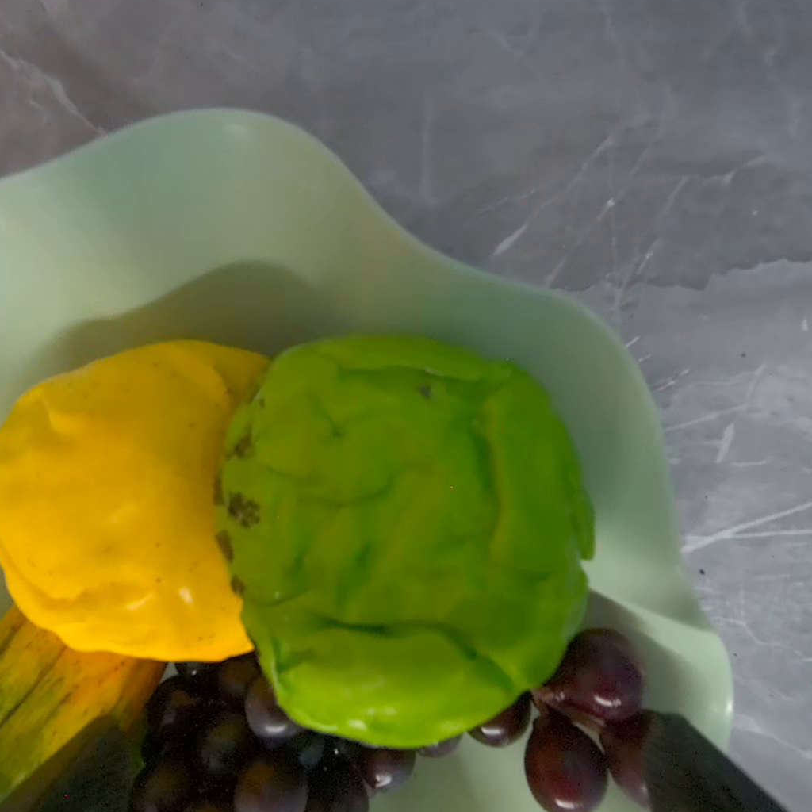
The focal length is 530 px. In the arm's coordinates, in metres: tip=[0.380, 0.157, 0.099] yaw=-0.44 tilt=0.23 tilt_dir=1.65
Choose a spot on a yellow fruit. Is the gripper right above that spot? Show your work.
Yellow fruit: pixel (97, 480)
Spot straight below the gripper: (418, 529)
Error right in the image ≈ -0.056 m
Error up in the image ≈ 0.040 m
Image right, in the arm's axes = (cos(yaw), sin(yaw)) = (cos(-0.44), sin(-0.44)) = (0.905, -0.426)
Image up, in the arm's axes = (-sin(yaw), cos(yaw)) = (0.426, 0.905)
Move = error right · image right + error up · image up = -0.056 · (0.905, -0.426) + 0.040 · (0.426, 0.905) = (-0.034, 0.060) m
Goal = tip + move = (0.380, 0.157) + (-0.034, 0.060) = (0.346, 0.217) m
Length of the move = √((-0.034)² + 0.060²) = 0.069 m
Lined up (within 0.02 m)? 0.069 ≥ 0.02, so no
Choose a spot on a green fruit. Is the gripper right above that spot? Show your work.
Green fruit: pixel (404, 510)
Spot straight below the gripper: (418, 529)
Error right in the image ≈ 0.003 m
Error up in the image ≈ 0.043 m
Image right, in the arm's axes = (cos(yaw), sin(yaw)) = (cos(-0.44), sin(-0.44)) = (0.905, -0.426)
Image up, in the arm's axes = (-sin(yaw), cos(yaw)) = (0.426, 0.905)
Move = error right · image right + error up · image up = 0.003 · (0.905, -0.426) + 0.043 · (0.426, 0.905) = (0.021, 0.038) m
Goal = tip + move = (0.380, 0.157) + (0.021, 0.038) = (0.401, 0.195) m
Length of the move = √(0.021² + 0.038²) = 0.043 m
Lined up (within 0.02 m)? 0.043 ≥ 0.02, so no
